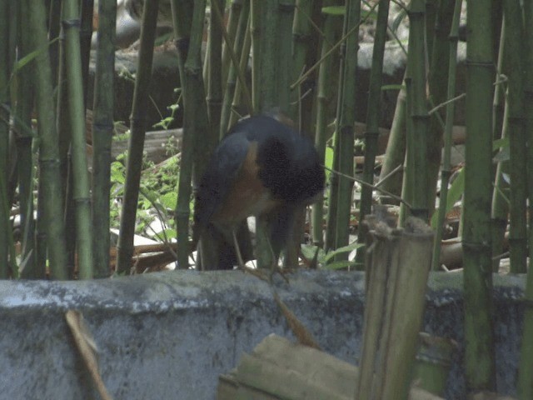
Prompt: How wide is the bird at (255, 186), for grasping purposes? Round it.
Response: 0.1 m.

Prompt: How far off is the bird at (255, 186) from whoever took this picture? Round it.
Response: 1.3 m.

